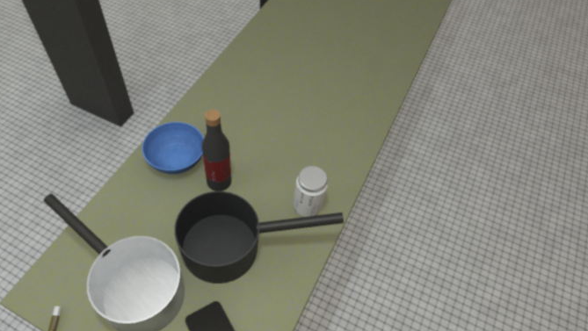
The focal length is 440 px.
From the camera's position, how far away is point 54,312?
0.806m

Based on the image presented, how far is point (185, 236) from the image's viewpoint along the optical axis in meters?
0.934

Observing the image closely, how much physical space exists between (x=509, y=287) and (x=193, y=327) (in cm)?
143.2

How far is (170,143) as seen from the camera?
1.080 meters

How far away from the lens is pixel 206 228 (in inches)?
37.59

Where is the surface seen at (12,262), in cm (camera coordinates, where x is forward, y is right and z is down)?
(165.1, -112.8, 38.7)

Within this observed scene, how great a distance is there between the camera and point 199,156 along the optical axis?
1008 millimetres

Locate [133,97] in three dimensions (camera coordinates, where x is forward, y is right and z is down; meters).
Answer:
(2.234, -0.842, -0.358)

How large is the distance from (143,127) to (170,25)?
0.818 metres

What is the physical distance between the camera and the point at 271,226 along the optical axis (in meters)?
0.868

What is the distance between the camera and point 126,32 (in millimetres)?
2536

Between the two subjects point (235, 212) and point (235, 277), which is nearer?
point (235, 277)

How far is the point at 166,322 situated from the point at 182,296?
0.057 metres

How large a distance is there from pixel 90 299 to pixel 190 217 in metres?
0.259

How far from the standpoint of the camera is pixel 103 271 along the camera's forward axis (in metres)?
0.829

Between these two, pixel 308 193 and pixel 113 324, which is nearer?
pixel 113 324

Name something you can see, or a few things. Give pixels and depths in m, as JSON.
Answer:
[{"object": "pot", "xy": [228, 234], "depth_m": 0.951}, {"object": "bowl", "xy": [173, 147], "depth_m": 1.079}, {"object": "bottle", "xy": [216, 154], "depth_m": 0.908}, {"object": "battery", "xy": [54, 320], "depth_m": 0.798}]

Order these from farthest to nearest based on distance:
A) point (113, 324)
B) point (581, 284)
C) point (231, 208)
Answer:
point (581, 284)
point (231, 208)
point (113, 324)
